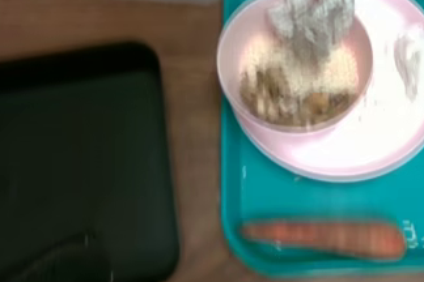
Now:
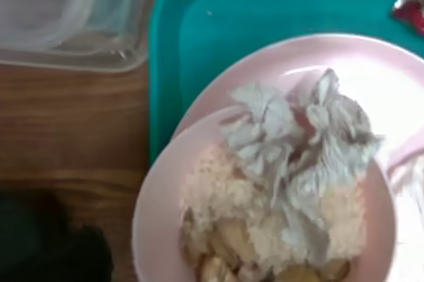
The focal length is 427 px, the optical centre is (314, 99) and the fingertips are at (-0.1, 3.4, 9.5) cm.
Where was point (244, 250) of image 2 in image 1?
[282, 85]
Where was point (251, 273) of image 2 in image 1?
[286, 103]
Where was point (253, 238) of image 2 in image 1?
[287, 78]
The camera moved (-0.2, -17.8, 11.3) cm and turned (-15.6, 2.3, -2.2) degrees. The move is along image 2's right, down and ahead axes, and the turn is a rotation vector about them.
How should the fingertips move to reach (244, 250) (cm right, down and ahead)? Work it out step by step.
Same point in image 1: (282, 85)
Lens distortion: small
Without the rotation = (282, 85) rotated by (15.6, -2.3, 2.2) degrees = (266, -37)
Parallax in y = -37 - 250 = -287 px
Pixels from centre = -37 - 99 = -136 px
Depth = (focal length × move down - pixels from centre × move ahead) / parallax = (427 × (-17.8) - (-136) × 11.3) / (-287) = (-7600.6 - (-1536.8)) / (-287) = -6063.8 / (-287) = 21.1 cm
Right of the camera = (x - centre x) × depth / focal length = (244 - 314) × 21.1 / 427 = -3.5 cm
Down from the camera = (y - centre y) × depth / focal length = (250 - 99) × 21.1 / 427 = 7.5 cm
From the fingertips = (right, down, depth) - fingertips = (-3.5, 7.5, 21.1) - (-0.1, 3.4, 9.5) = (-3.4, 4.1, 11.6) cm
Is that point where the fingertips would close? no
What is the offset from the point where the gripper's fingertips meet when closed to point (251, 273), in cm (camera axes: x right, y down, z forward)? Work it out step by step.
Same point in image 1: (286, 103)
Lens distortion: small
Without the rotation = (286, 103) rotated by (15.6, -2.3, 2.2) degrees = (269, -18)
Parallax in y = -18 - 273 = -291 px
Pixels from centre = -18 - 99 = -117 px
Depth = (focal length × move down - pixels from centre × move ahead) / parallax = (427 × (-17.8) - (-117) × 11.3) / (-291) = (-7600.6 - (-1322.1)) / (-291) = -6278.5 / (-291) = 21.6 cm
Right of the camera = (x - centre x) × depth / focal length = (251 - 314) × 21.6 / 427 = -3.2 cm
Down from the camera = (y - centre y) × depth / focal length = (273 - 99) × 21.6 / 427 = 8.8 cm
From the fingertips = (right, down, depth) - fingertips = (-3.2, 8.8, 21.6) - (-0.1, 3.4, 9.5) = (-3.1, 5.4, 12.1) cm
Is that point where the fingertips would close? no
